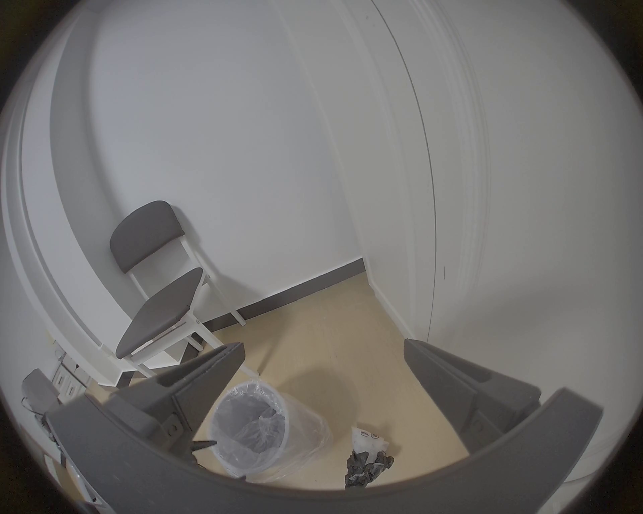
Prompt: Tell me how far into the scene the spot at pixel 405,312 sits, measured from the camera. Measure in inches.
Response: 17.6 in

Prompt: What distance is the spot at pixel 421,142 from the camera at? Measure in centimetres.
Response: 15.9 cm

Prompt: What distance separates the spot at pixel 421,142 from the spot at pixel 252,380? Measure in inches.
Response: 22.5 in

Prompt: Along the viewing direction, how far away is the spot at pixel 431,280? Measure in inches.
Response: 10.3 in

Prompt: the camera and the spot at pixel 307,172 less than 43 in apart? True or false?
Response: true

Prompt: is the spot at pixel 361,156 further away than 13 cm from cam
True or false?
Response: true

